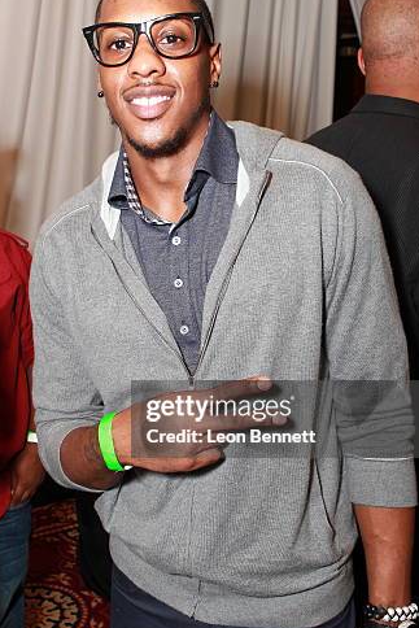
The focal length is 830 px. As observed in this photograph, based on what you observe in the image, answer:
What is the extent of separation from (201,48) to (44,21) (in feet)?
5.48

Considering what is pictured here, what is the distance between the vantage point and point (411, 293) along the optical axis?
161 cm

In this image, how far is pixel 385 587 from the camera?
1.20 metres

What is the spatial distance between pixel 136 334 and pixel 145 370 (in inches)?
2.1

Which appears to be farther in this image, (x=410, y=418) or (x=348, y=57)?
(x=348, y=57)

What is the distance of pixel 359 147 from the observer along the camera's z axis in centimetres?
175

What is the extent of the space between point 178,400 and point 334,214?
0.32 m

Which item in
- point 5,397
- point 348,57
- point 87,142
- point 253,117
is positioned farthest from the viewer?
point 348,57

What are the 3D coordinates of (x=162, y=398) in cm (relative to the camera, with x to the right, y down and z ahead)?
(-6, 11, 110)

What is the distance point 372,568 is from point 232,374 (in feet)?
1.15

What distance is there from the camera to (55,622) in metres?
2.53

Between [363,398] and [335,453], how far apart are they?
10 cm

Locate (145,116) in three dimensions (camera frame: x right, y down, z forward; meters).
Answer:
(-0.09, -0.28, 1.19)

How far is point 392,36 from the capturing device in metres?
1.91

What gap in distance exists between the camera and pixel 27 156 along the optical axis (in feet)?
9.00

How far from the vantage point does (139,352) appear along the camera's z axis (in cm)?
117

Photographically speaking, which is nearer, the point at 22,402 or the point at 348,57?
the point at 22,402

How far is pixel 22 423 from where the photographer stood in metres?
1.95

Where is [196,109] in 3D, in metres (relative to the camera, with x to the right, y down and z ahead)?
(-0.02, -0.30, 1.22)

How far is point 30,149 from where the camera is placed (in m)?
2.75

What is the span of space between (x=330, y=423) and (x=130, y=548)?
1.17ft

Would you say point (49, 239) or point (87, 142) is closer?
point (49, 239)

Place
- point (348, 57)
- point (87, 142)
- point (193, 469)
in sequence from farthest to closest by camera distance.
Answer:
point (348, 57) > point (87, 142) > point (193, 469)
